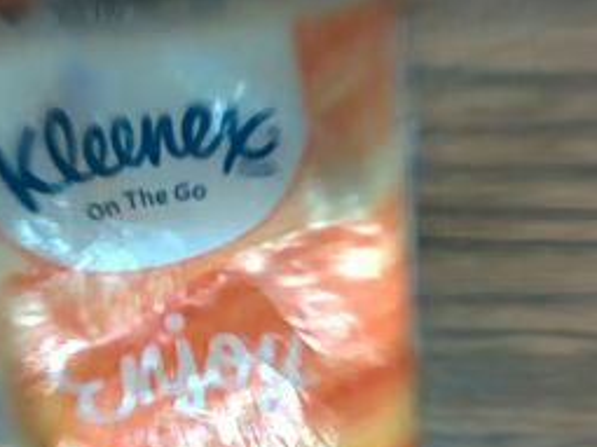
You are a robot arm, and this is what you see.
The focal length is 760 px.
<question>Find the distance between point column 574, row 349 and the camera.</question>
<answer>The distance between the lens and point column 574, row 349 is 12.8 centimetres.</answer>
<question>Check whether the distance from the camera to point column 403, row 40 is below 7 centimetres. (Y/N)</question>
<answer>N</answer>
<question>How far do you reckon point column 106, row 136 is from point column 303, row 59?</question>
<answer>Going straight from point column 106, row 136 to point column 303, row 59 covers 2.5 centimetres.</answer>
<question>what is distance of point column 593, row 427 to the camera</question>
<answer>The depth of point column 593, row 427 is 13.7 centimetres.</answer>
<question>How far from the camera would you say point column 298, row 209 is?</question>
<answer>Measured from the camera, point column 298, row 209 is 9.3 centimetres away.</answer>
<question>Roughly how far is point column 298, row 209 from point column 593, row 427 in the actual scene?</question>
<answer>Taking depth into account, point column 298, row 209 and point column 593, row 427 are 7.9 centimetres apart.</answer>
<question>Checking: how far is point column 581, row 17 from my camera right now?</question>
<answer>The estimated depth of point column 581, row 17 from the camera is 10.2 centimetres.</answer>
